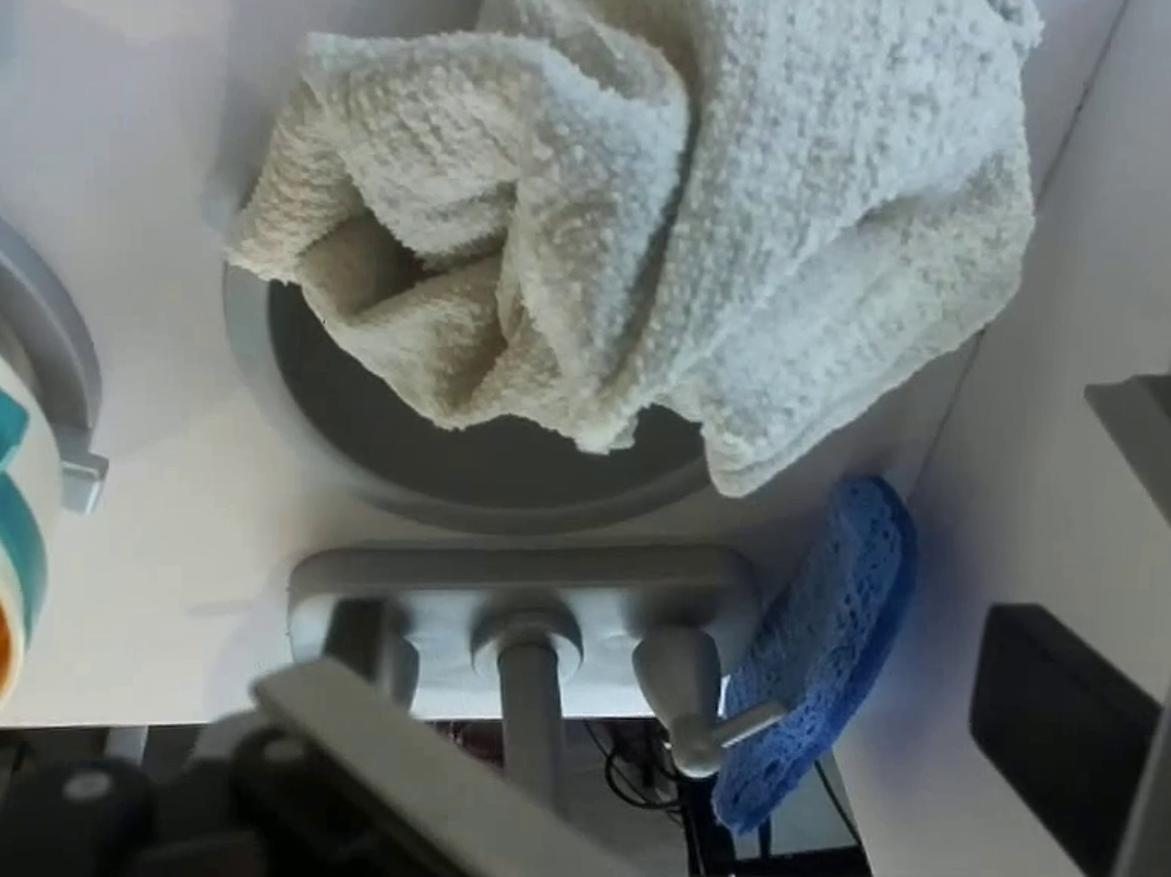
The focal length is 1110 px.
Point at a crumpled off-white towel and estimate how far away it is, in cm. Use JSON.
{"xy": [713, 194], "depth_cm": 17.5}
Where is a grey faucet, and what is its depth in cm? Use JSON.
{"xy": [533, 691], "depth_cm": 35.5}
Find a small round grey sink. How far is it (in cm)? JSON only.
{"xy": [474, 466], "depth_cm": 33.4}
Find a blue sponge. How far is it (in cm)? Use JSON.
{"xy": [822, 646], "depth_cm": 32.1}
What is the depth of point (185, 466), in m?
0.334
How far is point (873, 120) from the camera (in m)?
0.177
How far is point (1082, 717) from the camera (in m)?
0.136
